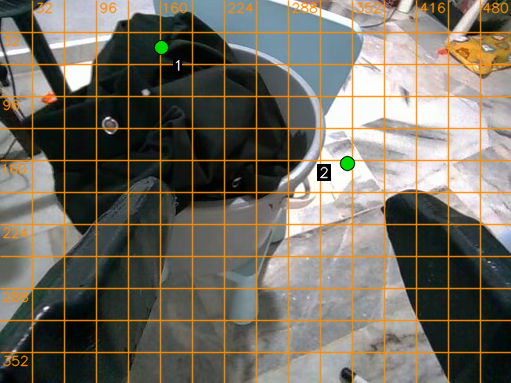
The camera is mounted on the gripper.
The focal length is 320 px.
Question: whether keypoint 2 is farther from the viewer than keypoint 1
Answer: Yep.

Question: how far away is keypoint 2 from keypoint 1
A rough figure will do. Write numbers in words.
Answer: Ninety-one centimetres.

